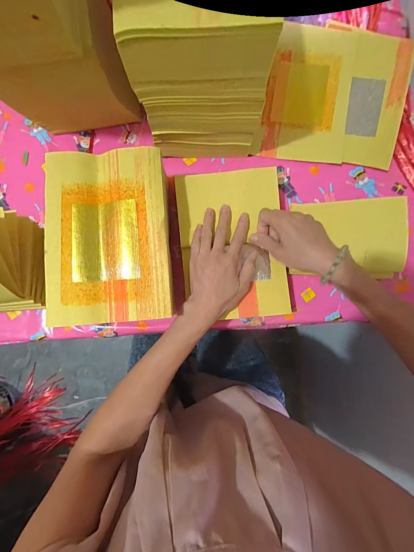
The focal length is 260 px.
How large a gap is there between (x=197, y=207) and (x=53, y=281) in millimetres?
228

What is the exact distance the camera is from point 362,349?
0.687 meters

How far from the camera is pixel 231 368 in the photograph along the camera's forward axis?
0.569 metres

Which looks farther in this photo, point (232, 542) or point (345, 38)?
point (345, 38)

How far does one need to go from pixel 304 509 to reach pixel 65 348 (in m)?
1.196

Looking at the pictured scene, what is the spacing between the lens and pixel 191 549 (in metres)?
0.181

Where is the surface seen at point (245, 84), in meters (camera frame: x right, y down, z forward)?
(0.045, -0.227, 0.307)

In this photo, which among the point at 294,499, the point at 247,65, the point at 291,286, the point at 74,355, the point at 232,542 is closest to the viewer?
the point at 232,542

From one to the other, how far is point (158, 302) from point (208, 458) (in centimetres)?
18.0

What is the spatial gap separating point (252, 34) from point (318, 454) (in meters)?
0.441

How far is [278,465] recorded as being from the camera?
0.234m

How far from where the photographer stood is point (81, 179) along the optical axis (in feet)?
1.148

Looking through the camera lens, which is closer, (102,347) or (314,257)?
(314,257)

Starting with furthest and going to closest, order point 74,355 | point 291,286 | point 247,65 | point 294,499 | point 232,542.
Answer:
point 74,355 > point 291,286 > point 247,65 > point 294,499 > point 232,542

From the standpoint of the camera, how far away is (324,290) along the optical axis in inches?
17.17

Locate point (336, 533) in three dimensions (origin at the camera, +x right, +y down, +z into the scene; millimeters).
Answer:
(98, 195, 196)

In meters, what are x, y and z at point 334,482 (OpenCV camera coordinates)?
(0.123, 0.199, 0.250)

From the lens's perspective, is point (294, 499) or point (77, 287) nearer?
point (294, 499)

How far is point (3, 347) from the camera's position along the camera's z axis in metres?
1.159

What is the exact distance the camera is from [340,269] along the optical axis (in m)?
0.314

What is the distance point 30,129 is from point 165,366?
471mm

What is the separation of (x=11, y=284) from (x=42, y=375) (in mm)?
1051

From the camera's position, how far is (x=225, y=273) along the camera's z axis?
0.372 metres
